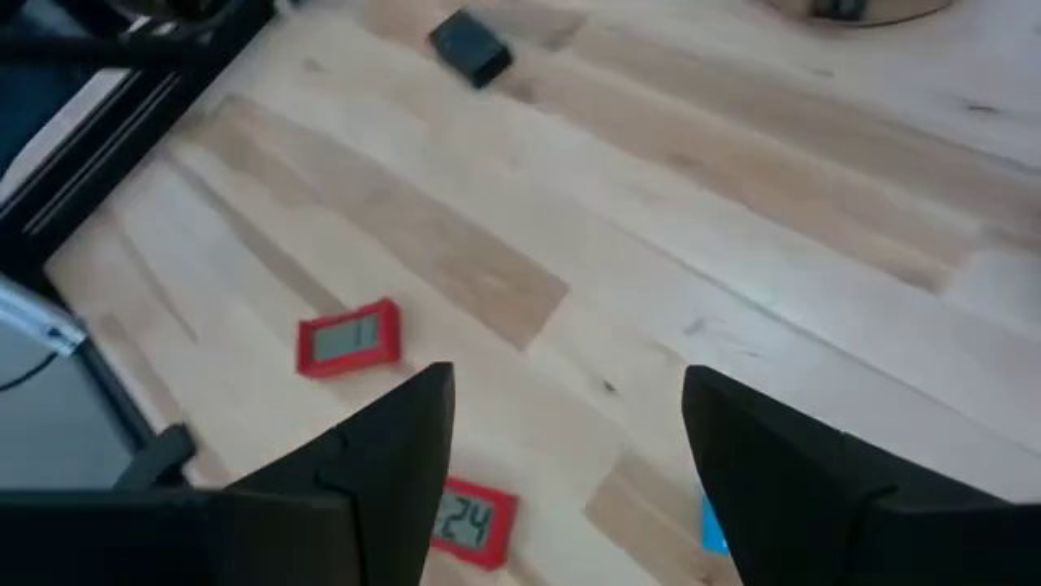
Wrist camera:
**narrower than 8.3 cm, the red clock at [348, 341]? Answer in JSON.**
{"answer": true}

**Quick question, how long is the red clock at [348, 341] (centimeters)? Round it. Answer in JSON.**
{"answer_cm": 6}

